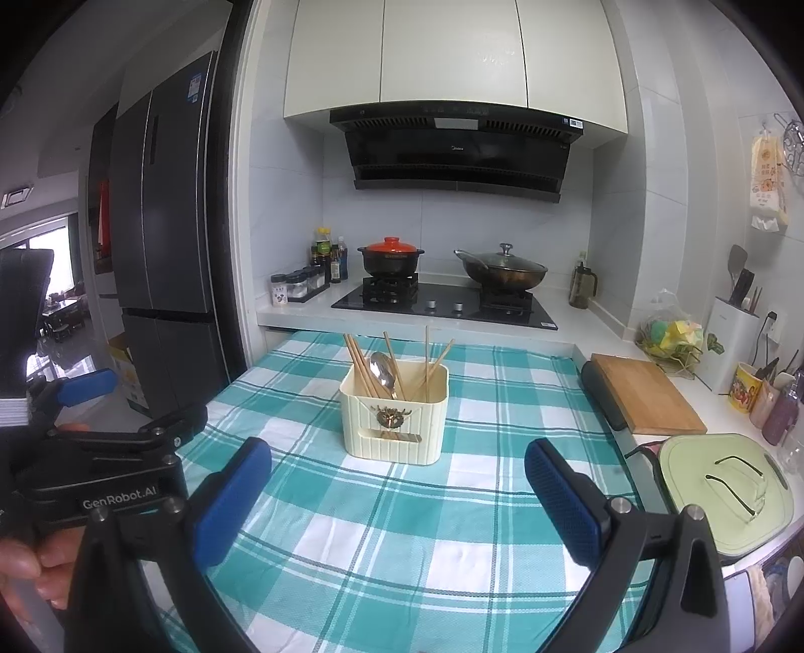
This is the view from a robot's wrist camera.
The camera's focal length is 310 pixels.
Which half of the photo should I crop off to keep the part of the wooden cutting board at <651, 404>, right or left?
left
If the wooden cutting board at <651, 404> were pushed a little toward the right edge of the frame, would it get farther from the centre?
yes
